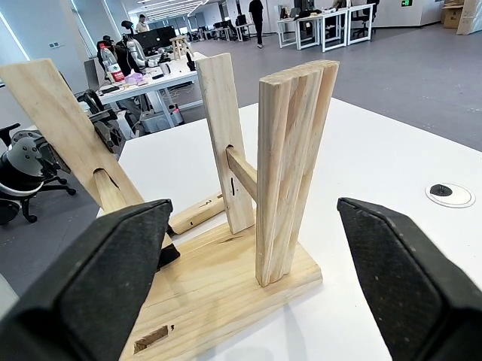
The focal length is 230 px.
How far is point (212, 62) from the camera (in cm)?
19.6
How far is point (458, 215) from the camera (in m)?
0.30
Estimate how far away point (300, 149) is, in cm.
14.1
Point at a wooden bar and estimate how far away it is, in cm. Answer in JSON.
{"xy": [239, 167], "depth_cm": 22.2}
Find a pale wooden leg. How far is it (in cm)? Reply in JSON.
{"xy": [215, 71], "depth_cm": 20.0}
